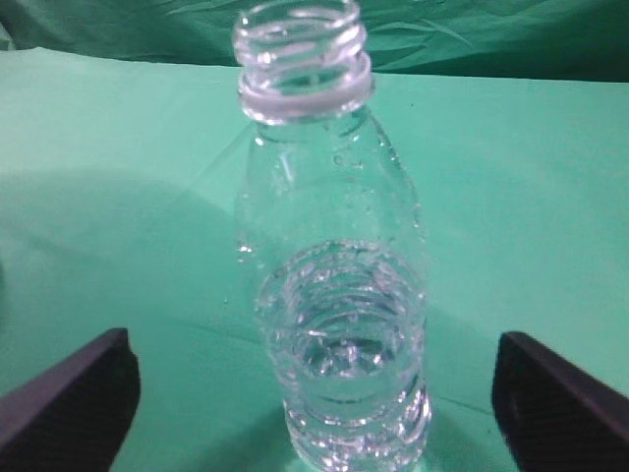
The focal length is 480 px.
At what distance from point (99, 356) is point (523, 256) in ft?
0.790

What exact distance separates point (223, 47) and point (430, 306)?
459 mm

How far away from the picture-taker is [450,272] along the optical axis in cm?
27.5

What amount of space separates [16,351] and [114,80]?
15.90 inches

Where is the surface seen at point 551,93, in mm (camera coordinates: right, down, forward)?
(203, -107, 419)

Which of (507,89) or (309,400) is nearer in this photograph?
(309,400)

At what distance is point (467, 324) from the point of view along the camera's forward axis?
246 millimetres

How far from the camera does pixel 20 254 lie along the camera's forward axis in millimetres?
341

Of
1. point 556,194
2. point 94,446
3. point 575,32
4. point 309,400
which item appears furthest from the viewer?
point 575,32

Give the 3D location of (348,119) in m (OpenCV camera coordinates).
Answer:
(0.029, -0.090, 0.441)

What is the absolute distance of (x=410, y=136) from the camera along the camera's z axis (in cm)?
40.5

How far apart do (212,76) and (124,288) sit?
33.9cm

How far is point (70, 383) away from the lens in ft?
0.286

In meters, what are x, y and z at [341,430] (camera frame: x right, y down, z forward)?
(0.008, 0.070, 0.161)

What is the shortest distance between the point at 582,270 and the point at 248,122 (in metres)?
0.319

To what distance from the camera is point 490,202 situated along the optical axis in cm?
31.9

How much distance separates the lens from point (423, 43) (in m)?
0.498

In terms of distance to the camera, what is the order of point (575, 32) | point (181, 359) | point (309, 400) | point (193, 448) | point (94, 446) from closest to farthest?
point (94, 446) < point (309, 400) < point (193, 448) < point (181, 359) < point (575, 32)

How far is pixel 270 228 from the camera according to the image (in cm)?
33.0

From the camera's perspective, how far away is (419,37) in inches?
19.53

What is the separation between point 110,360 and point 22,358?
0.211 m

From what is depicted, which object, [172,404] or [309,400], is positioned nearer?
[309,400]

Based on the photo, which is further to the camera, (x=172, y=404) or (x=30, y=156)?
(x=30, y=156)
